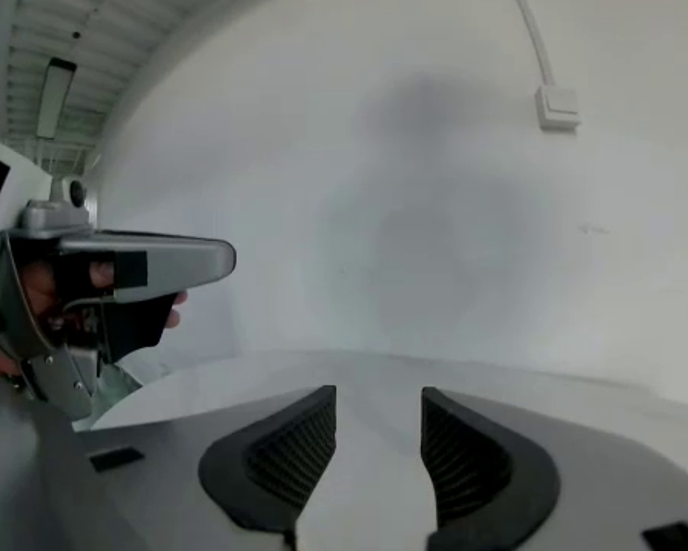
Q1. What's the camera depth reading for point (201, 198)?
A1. 83.9 cm

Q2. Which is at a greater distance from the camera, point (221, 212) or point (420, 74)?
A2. point (221, 212)

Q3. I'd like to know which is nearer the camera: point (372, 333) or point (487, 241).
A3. point (487, 241)

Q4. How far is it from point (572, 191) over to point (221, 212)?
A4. 101.6 cm

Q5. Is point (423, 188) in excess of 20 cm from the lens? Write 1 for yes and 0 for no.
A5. 1

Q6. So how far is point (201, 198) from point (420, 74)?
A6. 84.8 cm

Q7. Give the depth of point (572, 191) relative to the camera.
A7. 33.7 cm

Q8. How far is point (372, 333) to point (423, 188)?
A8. 37.8 cm

